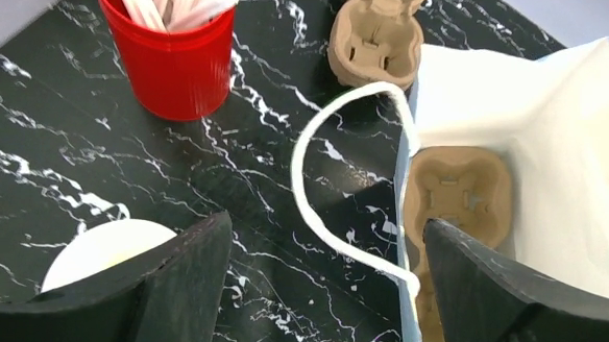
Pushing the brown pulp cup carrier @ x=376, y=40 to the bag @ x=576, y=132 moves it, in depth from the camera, closer
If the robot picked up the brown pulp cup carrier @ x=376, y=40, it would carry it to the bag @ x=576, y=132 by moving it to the right in the frame.
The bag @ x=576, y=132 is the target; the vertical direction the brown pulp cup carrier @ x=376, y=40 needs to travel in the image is down.
